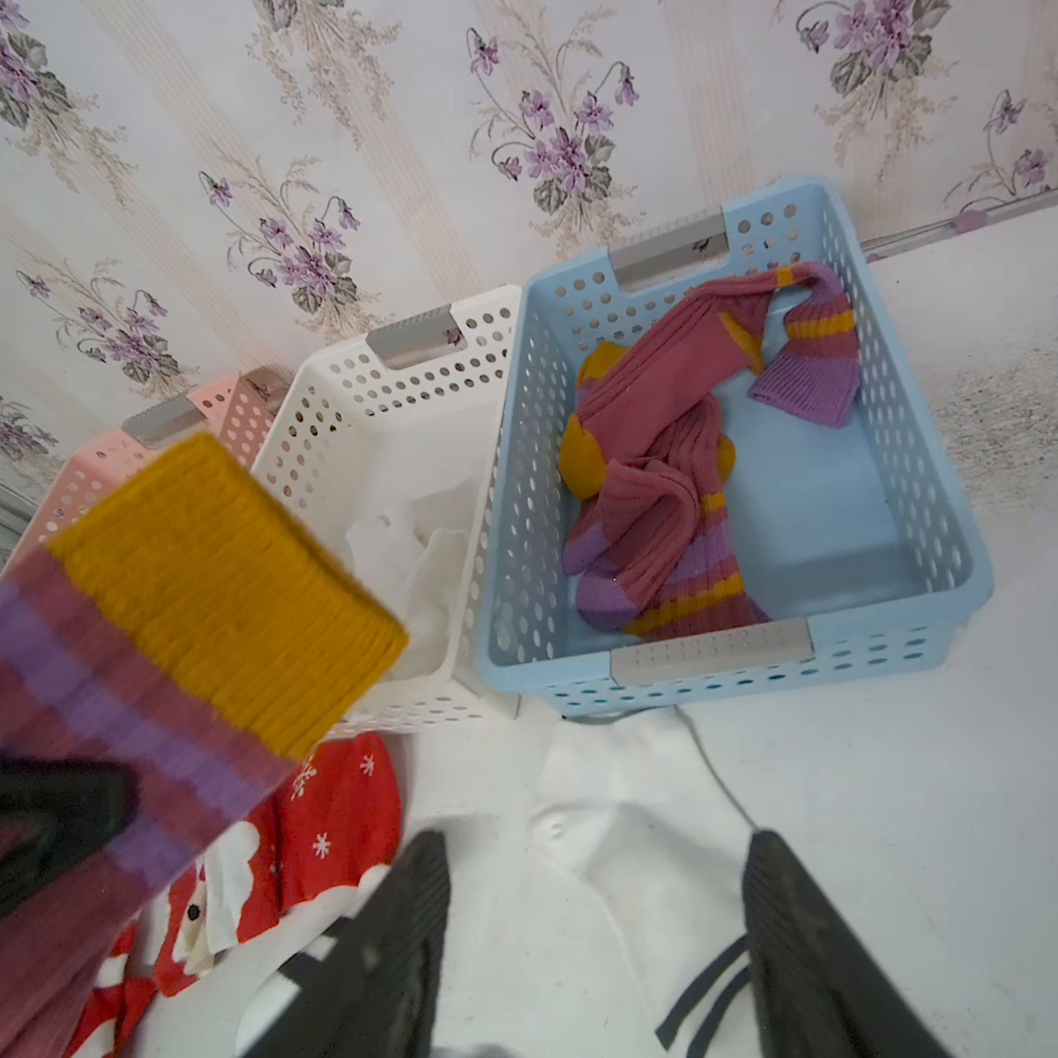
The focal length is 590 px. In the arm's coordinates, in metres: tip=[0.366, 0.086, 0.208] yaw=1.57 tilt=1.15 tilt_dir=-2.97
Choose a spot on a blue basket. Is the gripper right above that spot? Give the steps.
Blue basket: at (865, 567)
Where the gripper would land: (765, 955)
Gap right in the picture ≈ 0.080 m
Gap up in the picture ≈ 0.158 m
Picture right, in the arm's axes = (cos(yaw), sin(yaw)) = (cos(1.57), sin(1.57)) = (0.001, 1.000)
Picture up, in the arm's axes = (-sin(yaw), cos(yaw)) = (-1.000, 0.001)
Move = gap right · picture right + gap up · picture up = 0.080 · (0.001, 1.000) + 0.158 · (-1.000, 0.001) = (-0.158, 0.080) m
Target = tip + move = (0.366, 0.086) + (-0.158, 0.080) = (0.208, 0.166) m
Length of the move = √((-0.158)² + 0.080²) = 0.177 m
Lined up (within 0.02 m)? 0.177 ≥ 0.02, so no
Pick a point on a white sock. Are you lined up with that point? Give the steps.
White sock: at (642, 828)
Where the gripper would land: (765, 955)
Gap right in the picture ≈ -0.049 m
Gap up in the picture ≈ 0.048 m
Picture right, in the arm's axes = (cos(yaw), sin(yaw)) = (cos(1.57), sin(1.57)) = (0.001, 1.000)
Picture up, in the arm's axes = (-sin(yaw), cos(yaw)) = (-1.000, 0.001)
Move = gap right · picture right + gap up · picture up = -0.049 · (0.001, 1.000) + 0.048 · (-1.000, 0.001) = (-0.048, -0.049) m
Target = tip + move = (0.366, 0.086) + (-0.048, -0.049) = (0.318, 0.037) m
Length of the move = √((-0.048)² + (-0.049)²) = 0.069 m
Lined up (within 0.02 m)? 0.069 ≥ 0.02, so no
